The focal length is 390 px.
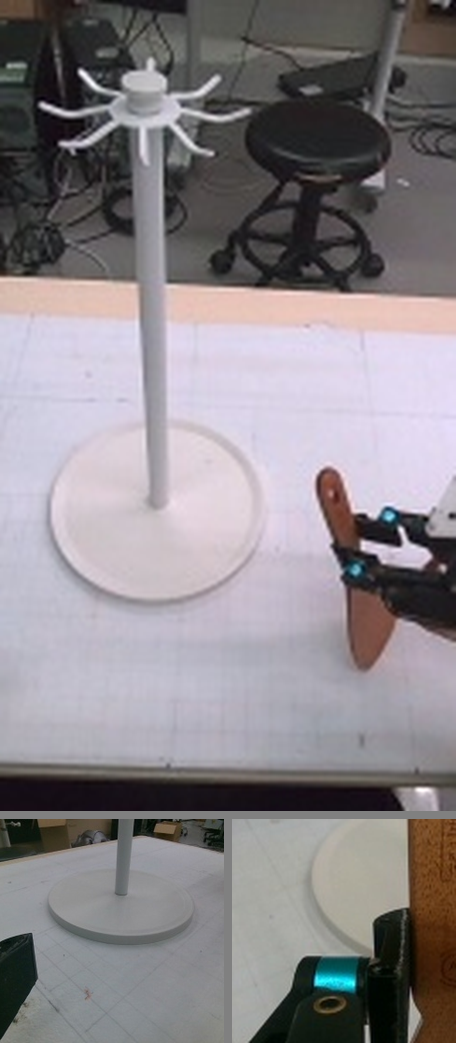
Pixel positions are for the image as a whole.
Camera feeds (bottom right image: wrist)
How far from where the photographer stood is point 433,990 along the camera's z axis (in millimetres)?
102

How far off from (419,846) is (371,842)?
258 mm

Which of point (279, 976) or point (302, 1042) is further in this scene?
point (279, 976)

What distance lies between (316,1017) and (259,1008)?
0.644 ft

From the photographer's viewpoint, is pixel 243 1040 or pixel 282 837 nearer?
pixel 243 1040

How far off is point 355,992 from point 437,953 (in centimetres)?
2.6

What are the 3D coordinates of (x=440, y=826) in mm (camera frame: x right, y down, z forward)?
(21, -23, 83)

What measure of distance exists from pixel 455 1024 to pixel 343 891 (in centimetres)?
20.5

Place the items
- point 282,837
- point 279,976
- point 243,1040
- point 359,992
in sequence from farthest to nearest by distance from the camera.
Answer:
point 282,837 → point 279,976 → point 243,1040 → point 359,992

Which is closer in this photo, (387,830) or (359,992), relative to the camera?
(359,992)

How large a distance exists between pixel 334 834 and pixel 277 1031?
0.297 metres

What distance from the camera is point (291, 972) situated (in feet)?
0.889

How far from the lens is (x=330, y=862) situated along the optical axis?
0.326 metres

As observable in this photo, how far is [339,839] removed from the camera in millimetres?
346

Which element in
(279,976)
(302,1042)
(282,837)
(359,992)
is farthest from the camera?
(282,837)

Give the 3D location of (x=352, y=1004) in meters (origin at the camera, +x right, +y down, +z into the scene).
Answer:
(0.002, 0.013, 0.071)

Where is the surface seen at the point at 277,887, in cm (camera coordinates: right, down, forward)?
(-5.2, -3.6, 33.1)

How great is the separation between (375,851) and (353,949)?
99mm

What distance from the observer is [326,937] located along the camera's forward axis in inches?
11.31

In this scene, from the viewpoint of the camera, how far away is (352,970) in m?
0.084

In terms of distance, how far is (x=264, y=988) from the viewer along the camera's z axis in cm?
26.5

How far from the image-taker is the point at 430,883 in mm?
88

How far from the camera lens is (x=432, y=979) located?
0.330 feet
